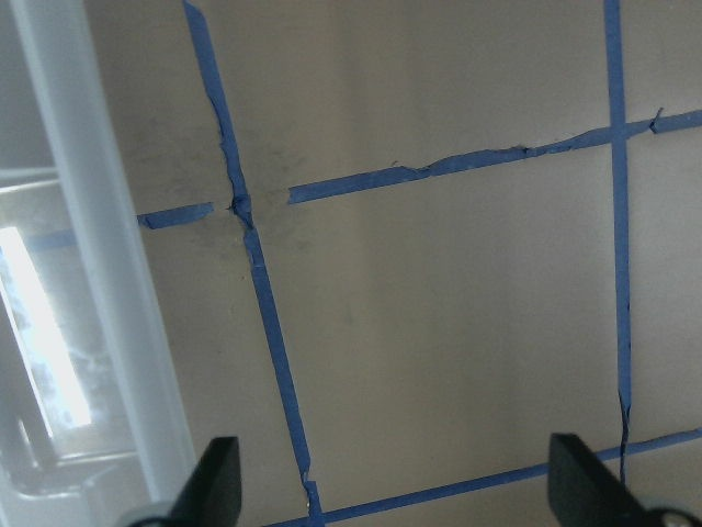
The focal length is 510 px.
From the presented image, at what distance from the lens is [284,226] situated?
315 millimetres

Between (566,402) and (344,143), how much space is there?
0.247m

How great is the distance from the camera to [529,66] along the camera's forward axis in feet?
0.997

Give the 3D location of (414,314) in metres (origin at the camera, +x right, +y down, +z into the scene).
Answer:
(0.038, 0.037, 0.340)

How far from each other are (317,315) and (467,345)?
10.6 centimetres

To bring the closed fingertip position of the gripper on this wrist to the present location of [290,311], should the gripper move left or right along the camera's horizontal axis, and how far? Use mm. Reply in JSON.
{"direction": "left", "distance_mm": 55}

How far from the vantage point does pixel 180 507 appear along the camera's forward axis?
0.360 ft

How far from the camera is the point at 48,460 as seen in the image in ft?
1.118

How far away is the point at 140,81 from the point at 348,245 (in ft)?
0.499

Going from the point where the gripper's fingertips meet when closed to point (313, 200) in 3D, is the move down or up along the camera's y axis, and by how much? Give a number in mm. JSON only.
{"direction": "up", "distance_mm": 97}

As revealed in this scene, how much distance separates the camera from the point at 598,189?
0.329 m

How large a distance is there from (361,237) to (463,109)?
0.327 feet

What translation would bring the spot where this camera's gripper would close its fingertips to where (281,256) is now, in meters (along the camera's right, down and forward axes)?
(-0.059, -0.062, 0.160)

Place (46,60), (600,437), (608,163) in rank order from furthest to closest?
(600,437)
(608,163)
(46,60)

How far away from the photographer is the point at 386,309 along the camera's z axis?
0.337 metres

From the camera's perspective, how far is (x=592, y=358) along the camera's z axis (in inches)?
14.32

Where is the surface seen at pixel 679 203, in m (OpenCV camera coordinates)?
(0.215, -0.038, 0.338)

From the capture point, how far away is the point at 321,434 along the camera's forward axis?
1.173 ft

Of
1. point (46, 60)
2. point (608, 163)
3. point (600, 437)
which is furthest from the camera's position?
point (600, 437)

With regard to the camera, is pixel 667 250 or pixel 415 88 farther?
pixel 667 250

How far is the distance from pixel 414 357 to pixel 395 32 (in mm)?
207

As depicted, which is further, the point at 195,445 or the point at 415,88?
the point at 195,445

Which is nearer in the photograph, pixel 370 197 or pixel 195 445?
pixel 370 197

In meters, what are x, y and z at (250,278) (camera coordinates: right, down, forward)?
(-0.068, 0.012, 0.322)

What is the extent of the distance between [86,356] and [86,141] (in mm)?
135

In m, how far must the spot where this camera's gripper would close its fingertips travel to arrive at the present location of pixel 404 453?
0.226

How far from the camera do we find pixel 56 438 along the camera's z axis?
1.105 ft
